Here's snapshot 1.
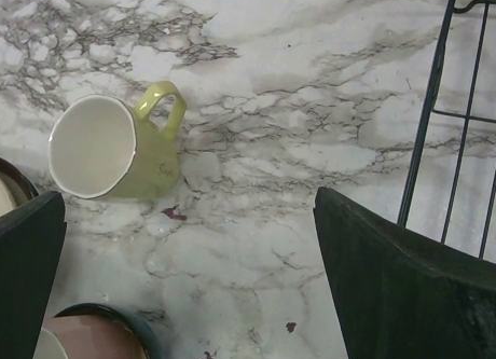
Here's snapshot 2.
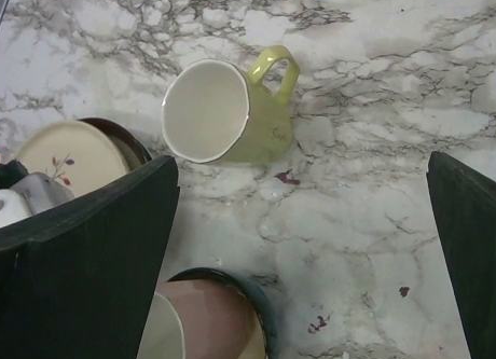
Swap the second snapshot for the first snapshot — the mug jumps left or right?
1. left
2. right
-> 1. left
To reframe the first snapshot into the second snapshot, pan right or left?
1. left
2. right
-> 1. left
